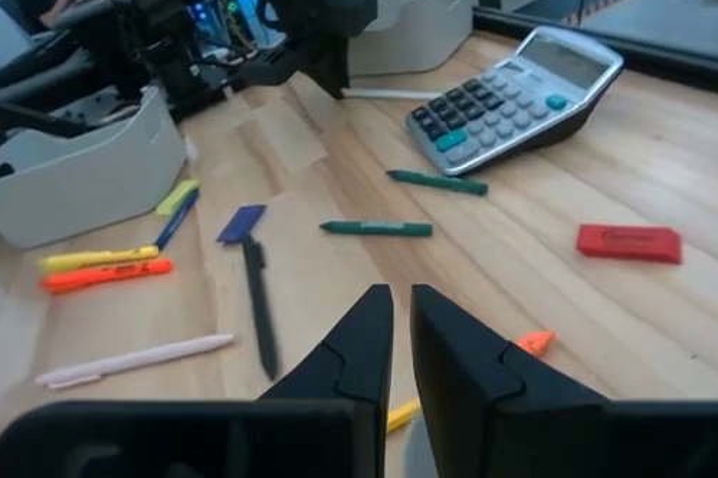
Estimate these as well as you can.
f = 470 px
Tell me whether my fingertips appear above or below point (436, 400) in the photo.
Above.
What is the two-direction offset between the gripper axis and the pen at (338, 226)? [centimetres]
left by 2.9; down by 6.6
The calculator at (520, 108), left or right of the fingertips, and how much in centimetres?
right by 11.0
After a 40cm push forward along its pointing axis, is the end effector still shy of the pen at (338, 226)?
No.
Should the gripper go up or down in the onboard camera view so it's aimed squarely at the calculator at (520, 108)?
up
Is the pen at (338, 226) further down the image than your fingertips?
No.
